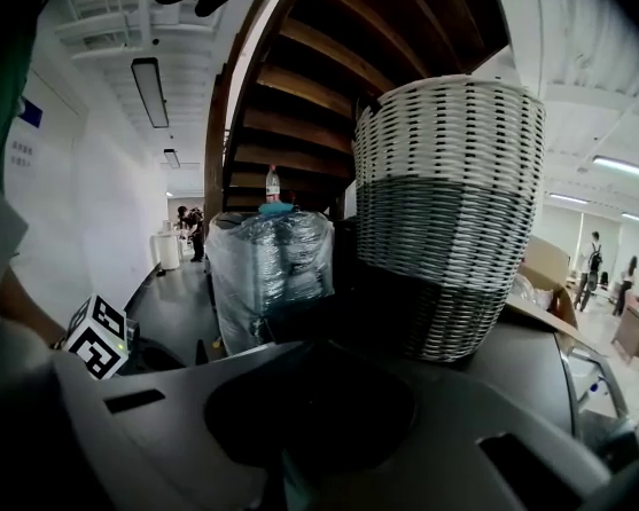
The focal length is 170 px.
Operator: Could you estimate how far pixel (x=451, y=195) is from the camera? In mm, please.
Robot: 189
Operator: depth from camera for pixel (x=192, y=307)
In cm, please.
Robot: 183.8
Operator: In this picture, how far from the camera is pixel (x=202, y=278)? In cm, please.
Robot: 275.8
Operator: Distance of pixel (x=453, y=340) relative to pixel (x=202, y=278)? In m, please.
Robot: 3.455
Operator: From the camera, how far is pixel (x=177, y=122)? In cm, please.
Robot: 181.2
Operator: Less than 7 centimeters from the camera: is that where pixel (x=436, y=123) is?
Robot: no
